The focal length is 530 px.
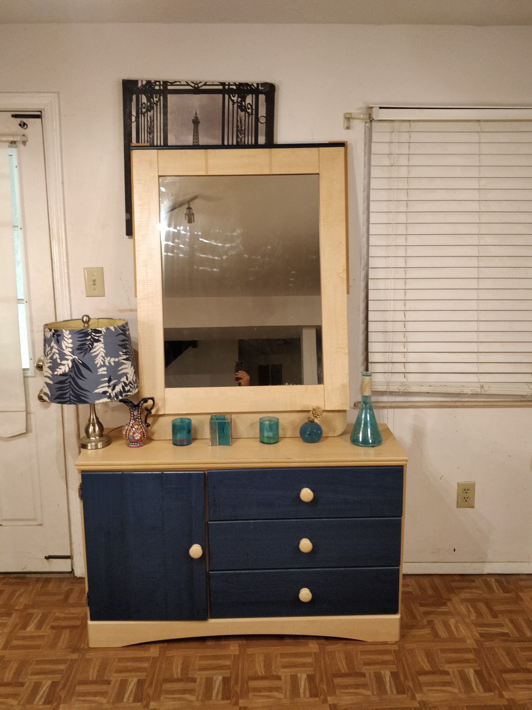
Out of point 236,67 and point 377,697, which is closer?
point 377,697

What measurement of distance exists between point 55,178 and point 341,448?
1.52 metres

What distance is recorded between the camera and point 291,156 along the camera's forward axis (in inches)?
77.7

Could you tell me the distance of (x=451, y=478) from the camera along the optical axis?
230cm

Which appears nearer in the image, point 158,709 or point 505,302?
point 158,709

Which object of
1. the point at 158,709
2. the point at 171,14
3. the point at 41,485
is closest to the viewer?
the point at 158,709

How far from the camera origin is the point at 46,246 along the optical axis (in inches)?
84.2

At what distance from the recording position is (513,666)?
1807 millimetres

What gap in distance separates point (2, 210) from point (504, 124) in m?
2.02

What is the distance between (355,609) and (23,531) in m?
1.46

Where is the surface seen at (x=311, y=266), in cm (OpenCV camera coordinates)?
(17, -33, 200)

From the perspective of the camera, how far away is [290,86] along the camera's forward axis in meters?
2.05

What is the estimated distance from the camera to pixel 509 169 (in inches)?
82.8

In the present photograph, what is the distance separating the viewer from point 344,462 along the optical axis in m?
1.82

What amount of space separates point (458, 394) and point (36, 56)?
215 centimetres

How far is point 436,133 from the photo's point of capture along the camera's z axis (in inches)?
82.0

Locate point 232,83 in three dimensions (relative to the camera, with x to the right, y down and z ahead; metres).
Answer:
(-0.13, -1.04, 2.03)

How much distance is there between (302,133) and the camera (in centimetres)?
208

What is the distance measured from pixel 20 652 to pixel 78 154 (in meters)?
1.87

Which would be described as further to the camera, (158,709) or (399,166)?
(399,166)

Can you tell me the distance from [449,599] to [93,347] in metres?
1.73

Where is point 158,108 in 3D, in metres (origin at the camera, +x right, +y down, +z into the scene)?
(-0.42, -0.95, 2.04)

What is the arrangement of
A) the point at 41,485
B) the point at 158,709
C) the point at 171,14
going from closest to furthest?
the point at 158,709 < the point at 171,14 < the point at 41,485
